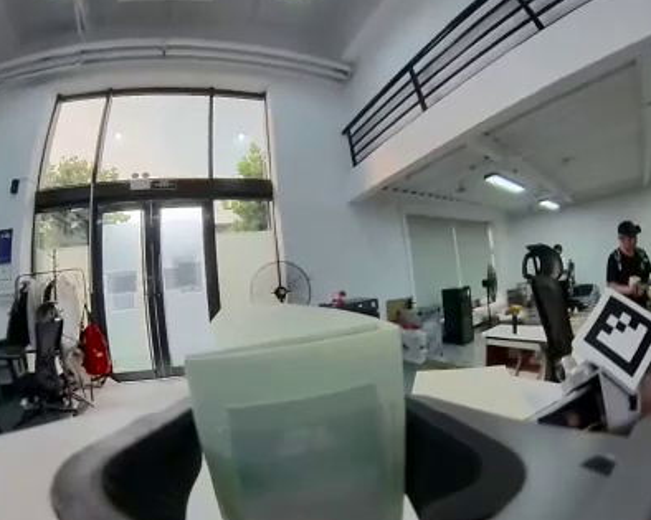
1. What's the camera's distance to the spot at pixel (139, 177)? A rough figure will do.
2.78 m.
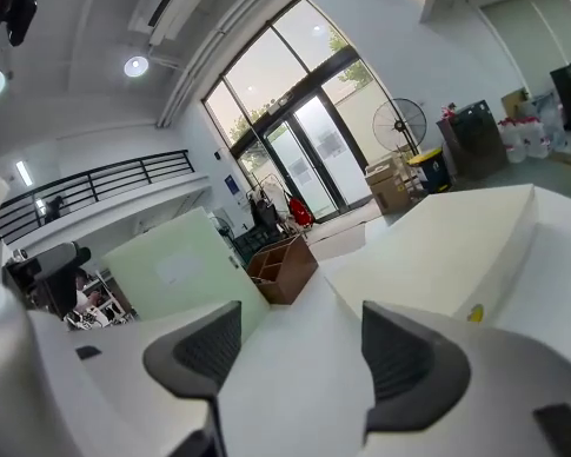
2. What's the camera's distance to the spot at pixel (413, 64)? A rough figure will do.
1.59 m.
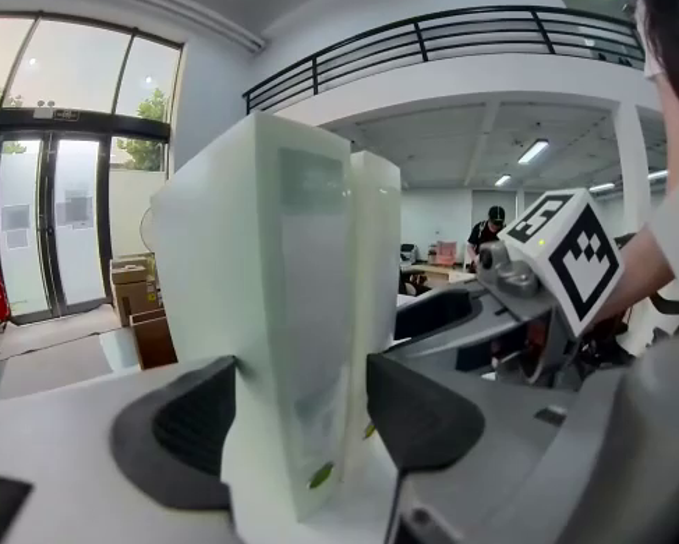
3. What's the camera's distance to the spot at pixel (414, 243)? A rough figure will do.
7.32 m.
